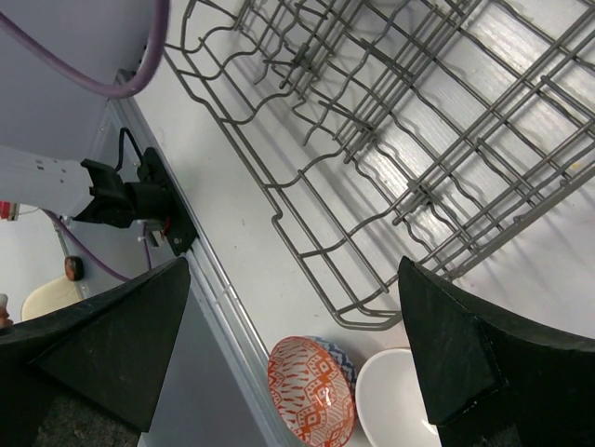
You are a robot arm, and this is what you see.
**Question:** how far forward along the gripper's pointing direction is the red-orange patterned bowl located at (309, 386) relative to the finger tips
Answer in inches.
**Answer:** 1.7 inches

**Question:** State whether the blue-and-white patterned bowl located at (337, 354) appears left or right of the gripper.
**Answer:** Right

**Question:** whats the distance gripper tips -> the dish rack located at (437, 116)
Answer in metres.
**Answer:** 0.239 metres

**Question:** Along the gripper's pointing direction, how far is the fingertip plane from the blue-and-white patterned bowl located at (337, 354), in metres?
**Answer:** 0.051 metres

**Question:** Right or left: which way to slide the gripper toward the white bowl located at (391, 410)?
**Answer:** Right

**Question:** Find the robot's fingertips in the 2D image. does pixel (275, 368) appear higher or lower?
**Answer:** Lower

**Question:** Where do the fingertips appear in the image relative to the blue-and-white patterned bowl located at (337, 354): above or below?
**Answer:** Above

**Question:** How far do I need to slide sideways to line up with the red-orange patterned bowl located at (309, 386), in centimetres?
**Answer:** 1.1 centimetres right

